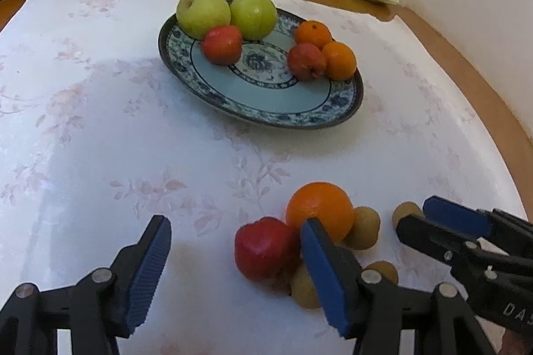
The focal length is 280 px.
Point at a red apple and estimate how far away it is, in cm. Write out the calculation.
Position in the image: (221, 45)
Opposite edges: (200, 45), (242, 45)
Span in the image = 242 - 200 = 42 px
True span ≈ 3.1 cm
Depth = focal length × true span / span in the image = 280 × 3.1 / 42 = 20.7 cm
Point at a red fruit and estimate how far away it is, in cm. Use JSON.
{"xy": [266, 246], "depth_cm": 11.4}
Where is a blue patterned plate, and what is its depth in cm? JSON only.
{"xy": [256, 89], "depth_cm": 20.4}
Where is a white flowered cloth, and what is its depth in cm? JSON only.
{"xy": [71, 136], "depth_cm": 15.1}
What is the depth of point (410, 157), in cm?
20.8
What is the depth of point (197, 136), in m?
0.172
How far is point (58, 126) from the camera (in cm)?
15.3
